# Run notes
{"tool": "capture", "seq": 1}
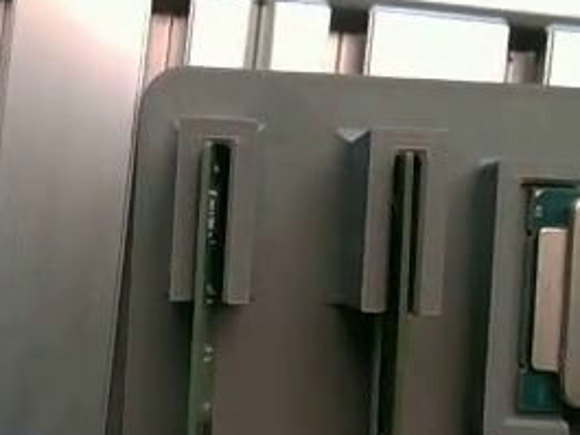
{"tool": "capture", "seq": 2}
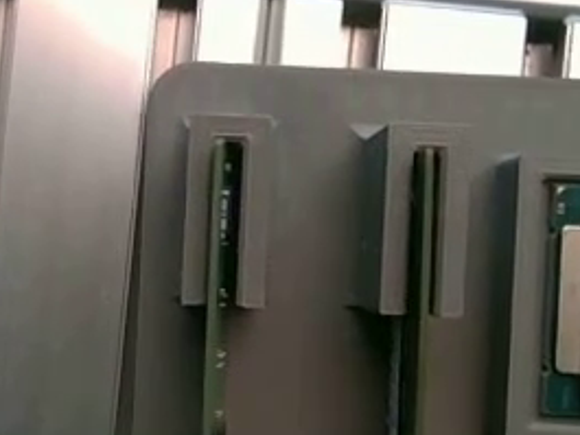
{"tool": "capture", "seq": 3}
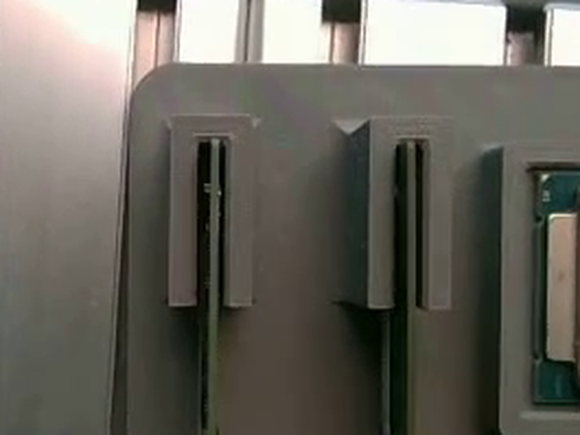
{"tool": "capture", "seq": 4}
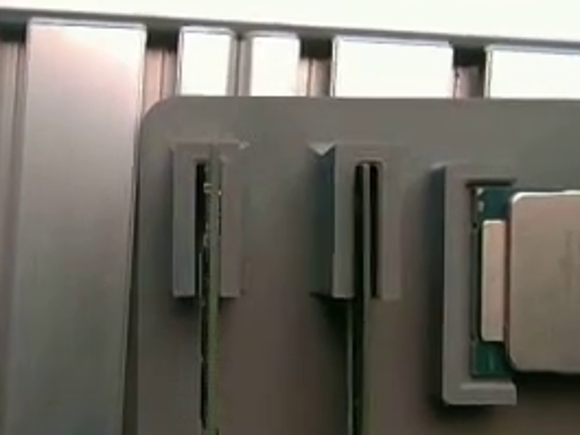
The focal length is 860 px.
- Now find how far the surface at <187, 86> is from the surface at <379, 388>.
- Looks like 91 millimetres.
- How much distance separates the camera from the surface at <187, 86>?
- Looks like 225 millimetres.
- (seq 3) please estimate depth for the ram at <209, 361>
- It's roughly 156 millimetres from the lens.
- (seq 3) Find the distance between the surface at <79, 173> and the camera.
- Estimated at 183 millimetres.
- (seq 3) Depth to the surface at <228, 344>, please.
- Looks like 178 millimetres.
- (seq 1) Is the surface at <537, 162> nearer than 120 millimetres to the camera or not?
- no
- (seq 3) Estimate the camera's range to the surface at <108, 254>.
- Its depth is about 182 millimetres.
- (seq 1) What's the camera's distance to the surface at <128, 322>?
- It's about 188 millimetres away.
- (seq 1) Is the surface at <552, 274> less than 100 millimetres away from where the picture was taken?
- no
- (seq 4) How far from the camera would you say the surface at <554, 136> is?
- Approximately 229 millimetres.
